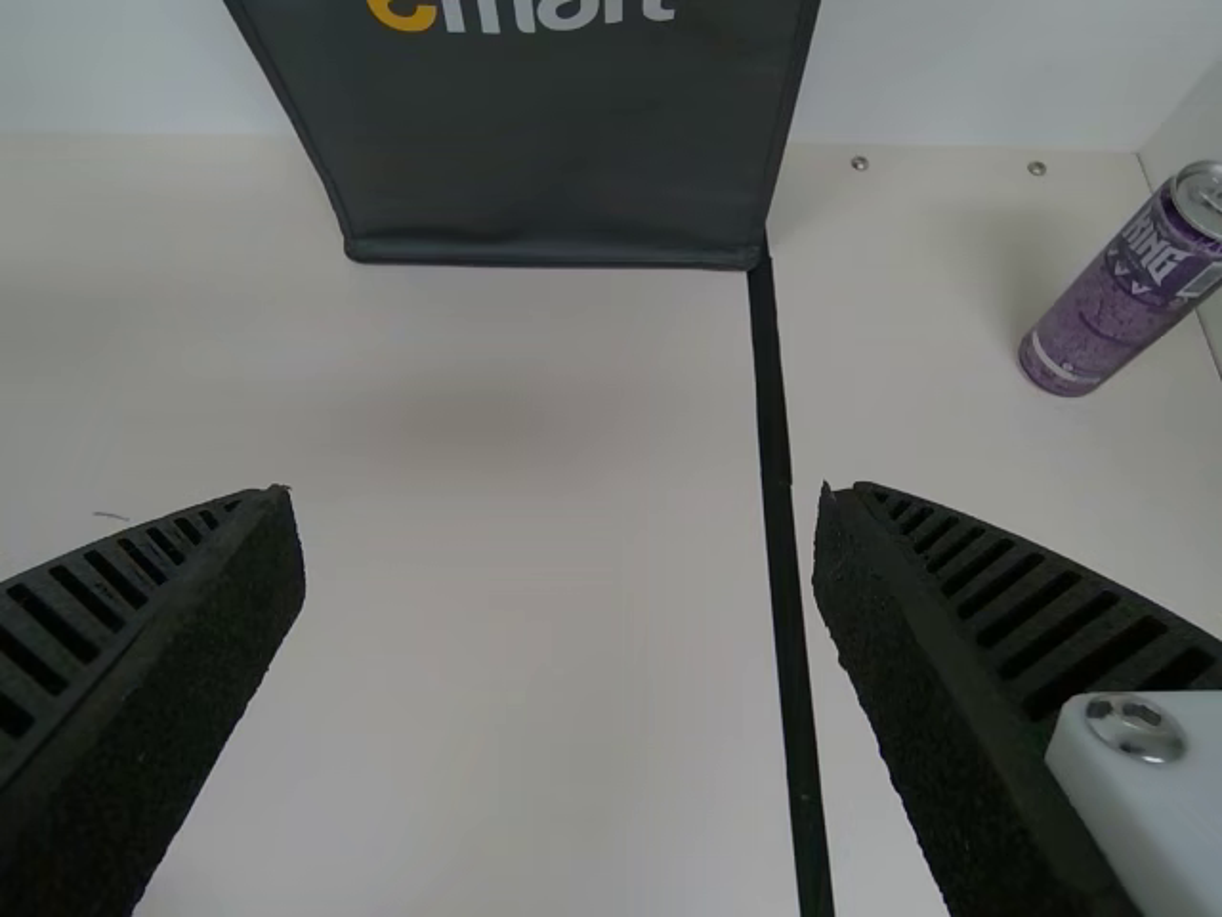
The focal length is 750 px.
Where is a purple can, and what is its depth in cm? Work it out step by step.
Pixel: (1125, 289)
Opposite edges: (1103, 250), (1179, 319)
Apparent size = √((1179 − 1103)² + (319 − 250)²) = 103 px
Physical size ≈ 5.5 cm
Distance = focal length × physical size / apparent size = 750 × 5.5 / 103 = 40.0 cm
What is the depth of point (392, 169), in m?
0.471
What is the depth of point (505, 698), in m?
0.415
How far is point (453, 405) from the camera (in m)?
0.491
